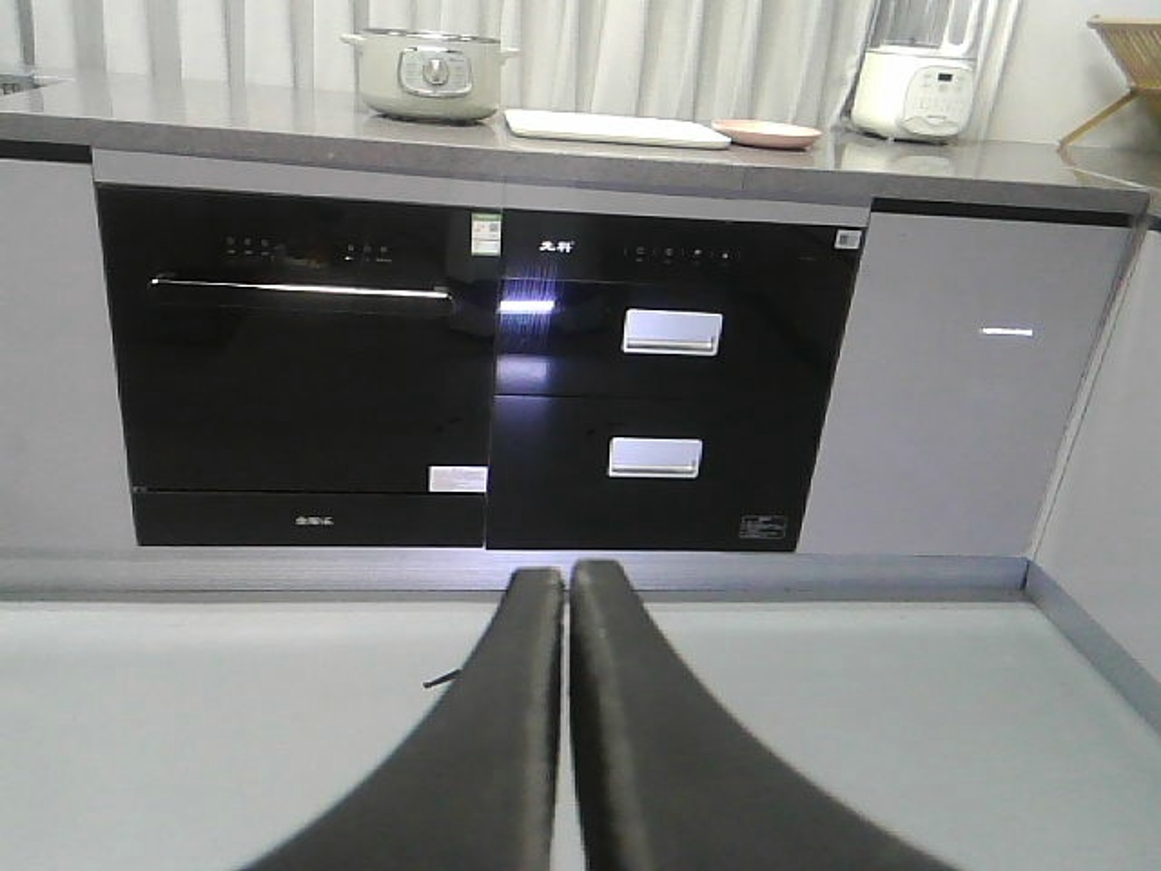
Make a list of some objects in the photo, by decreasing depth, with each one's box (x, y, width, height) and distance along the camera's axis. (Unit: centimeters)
1. wooden dish rack: [1059, 16, 102, 131]; 185.5 cm
2. white kitchen appliance: [851, 0, 141, 142]; 178.0 cm
3. brown shallow bowl: [711, 120, 111, 29]; 156.6 cm
4. black built-in oven: [488, 210, 374, 342]; 153.7 cm
5. white cutting board: [504, 109, 227, 40]; 153.7 cm
6. silver cooking pot: [341, 29, 178, 93]; 146.2 cm
7. black built-in oven: [98, 187, 401, 359]; 144.5 cm

